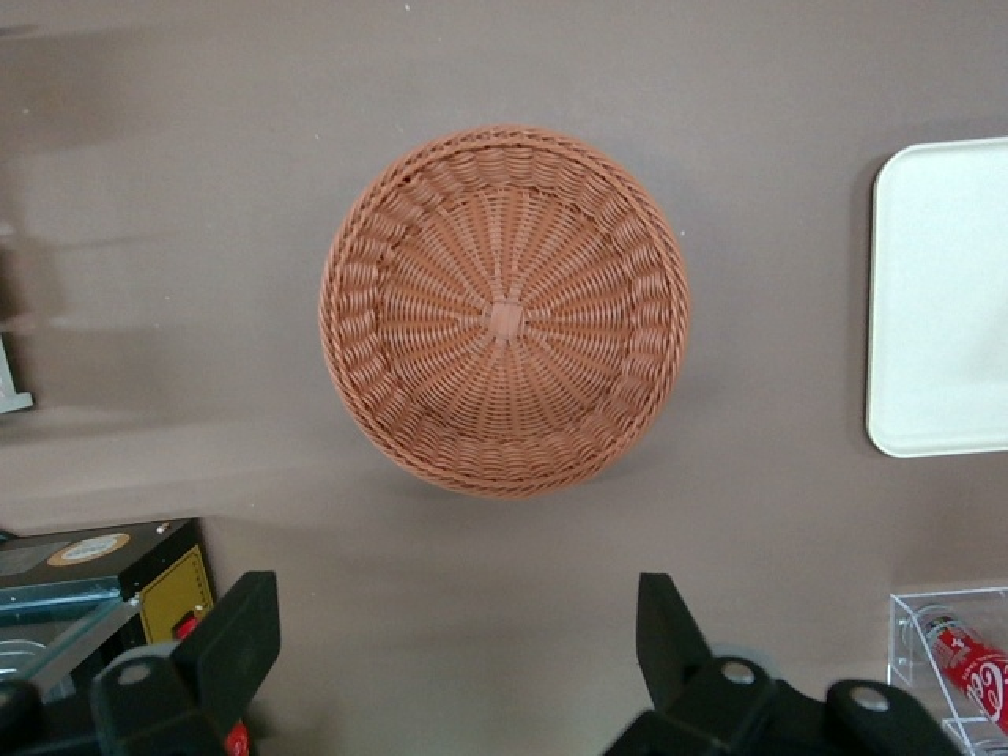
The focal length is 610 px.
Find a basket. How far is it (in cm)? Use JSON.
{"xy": [504, 312], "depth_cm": 52.6}
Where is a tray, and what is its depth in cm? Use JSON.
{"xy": [945, 300], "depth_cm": 52.0}
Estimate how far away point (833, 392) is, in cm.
54.0
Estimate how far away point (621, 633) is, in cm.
59.1
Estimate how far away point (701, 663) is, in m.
0.11
